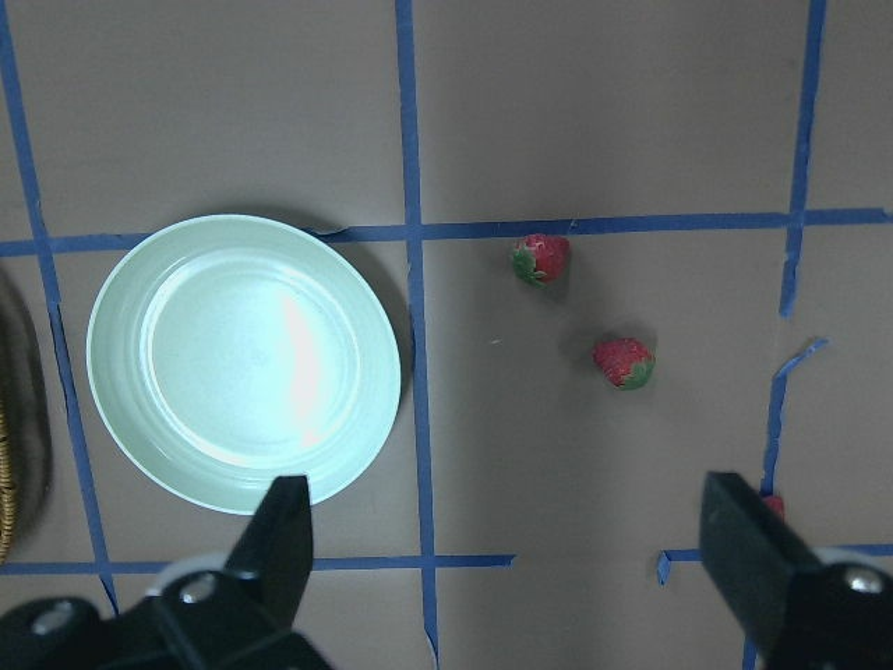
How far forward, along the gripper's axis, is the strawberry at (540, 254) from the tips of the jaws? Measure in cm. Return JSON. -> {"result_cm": 23.3}
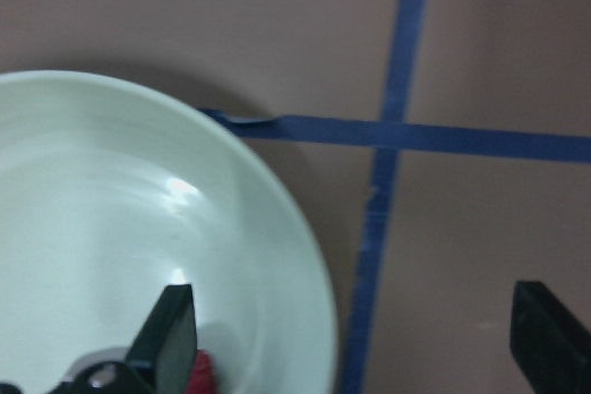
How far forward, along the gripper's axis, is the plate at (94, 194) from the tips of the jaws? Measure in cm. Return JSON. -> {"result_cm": 4.5}
